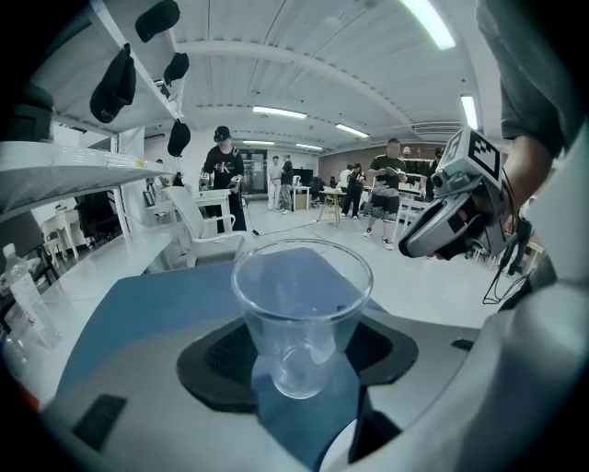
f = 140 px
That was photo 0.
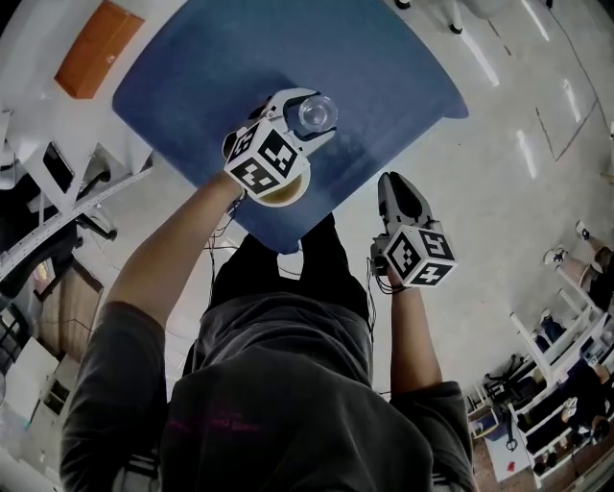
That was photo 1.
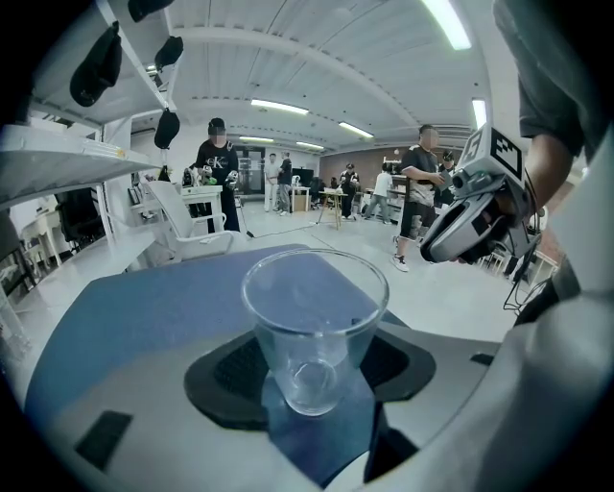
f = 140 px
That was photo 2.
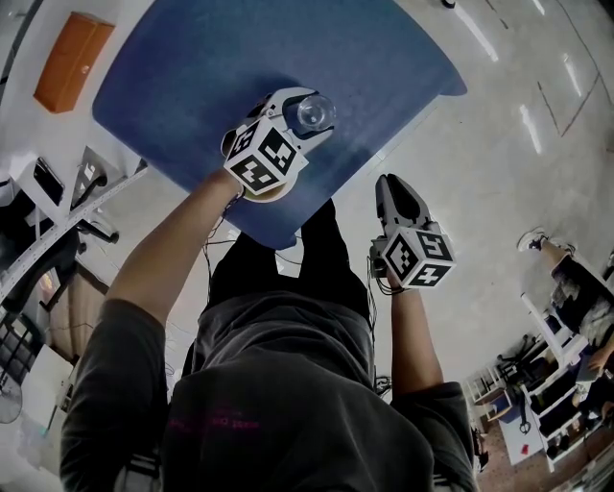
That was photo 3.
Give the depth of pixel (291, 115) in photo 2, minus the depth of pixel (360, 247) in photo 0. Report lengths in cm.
96
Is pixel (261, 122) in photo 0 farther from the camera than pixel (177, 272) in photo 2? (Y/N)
Y
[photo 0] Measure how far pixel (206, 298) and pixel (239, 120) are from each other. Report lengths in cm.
464
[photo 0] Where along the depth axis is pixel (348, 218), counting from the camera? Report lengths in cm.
355
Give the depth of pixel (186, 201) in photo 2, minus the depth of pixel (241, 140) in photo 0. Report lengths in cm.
-329
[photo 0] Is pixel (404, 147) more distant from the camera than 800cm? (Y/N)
N
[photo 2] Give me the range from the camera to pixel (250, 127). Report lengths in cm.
359
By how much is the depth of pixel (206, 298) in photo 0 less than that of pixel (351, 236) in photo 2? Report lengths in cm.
243
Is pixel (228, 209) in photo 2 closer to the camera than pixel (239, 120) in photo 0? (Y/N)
Y
